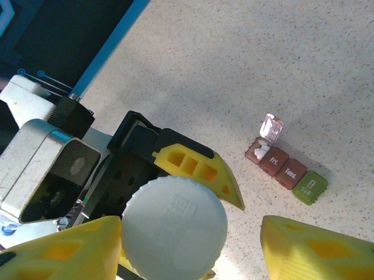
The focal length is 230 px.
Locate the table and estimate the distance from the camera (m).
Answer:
[246,52], 0.422 m

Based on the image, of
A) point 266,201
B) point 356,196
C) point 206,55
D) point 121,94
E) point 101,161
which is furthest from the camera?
point 121,94

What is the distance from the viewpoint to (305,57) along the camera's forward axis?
1.203ft

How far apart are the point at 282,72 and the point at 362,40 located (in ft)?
0.374

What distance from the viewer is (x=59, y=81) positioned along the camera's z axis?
2.163 feet

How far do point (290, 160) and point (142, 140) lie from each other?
0.787ft

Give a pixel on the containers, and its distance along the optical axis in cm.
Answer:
(286,169), 31.7 cm

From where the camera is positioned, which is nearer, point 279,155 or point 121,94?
point 279,155

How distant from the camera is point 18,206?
0.297ft

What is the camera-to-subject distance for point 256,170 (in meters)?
0.360

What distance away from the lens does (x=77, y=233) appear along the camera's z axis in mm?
74

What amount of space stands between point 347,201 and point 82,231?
0.330 meters

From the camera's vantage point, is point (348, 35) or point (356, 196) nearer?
point (356, 196)

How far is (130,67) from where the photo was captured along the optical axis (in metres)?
0.571

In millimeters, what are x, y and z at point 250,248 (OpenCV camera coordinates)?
(93, 157, 335)

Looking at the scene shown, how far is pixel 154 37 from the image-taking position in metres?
0.557

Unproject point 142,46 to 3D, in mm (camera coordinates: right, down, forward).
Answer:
(-114, -240, 570)

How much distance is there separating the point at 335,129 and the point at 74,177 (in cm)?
33.8

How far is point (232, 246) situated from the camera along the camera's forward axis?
349 mm

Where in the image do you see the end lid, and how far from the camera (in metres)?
(272, 124), 0.323 metres
